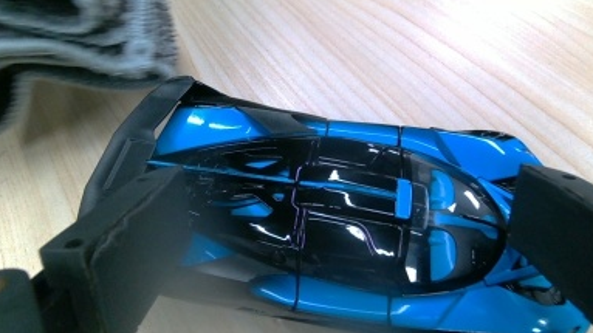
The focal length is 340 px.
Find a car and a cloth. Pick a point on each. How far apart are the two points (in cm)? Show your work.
Car: pixel (349, 212), depth ≈ 8.9 cm
Cloth: pixel (54, 47), depth ≈ 11.3 cm
Difference across the image ≈ 11.1 cm
Depth difference = 11.3 − 8.9 = 2.4 cm
Distance = √(difference across the image² + depth difference²) = √(11.1² + 2.4²) = 11.4 cm
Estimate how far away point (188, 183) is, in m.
0.101
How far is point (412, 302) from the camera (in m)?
0.087
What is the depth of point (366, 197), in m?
0.090
